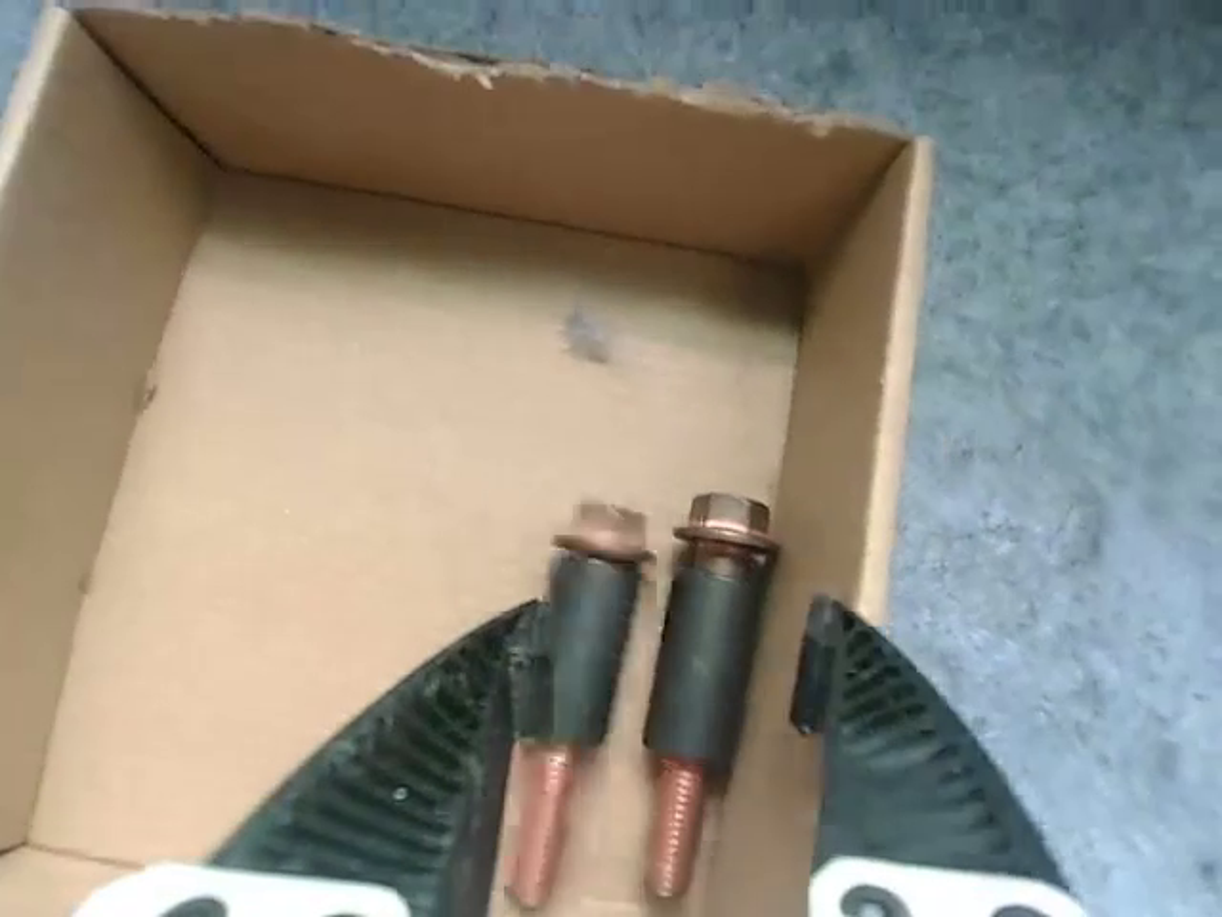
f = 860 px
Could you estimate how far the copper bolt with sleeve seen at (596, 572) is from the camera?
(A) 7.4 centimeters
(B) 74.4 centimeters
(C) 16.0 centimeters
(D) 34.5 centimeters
C
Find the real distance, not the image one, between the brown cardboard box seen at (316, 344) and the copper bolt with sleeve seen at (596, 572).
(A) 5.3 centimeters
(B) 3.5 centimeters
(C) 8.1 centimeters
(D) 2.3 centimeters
C
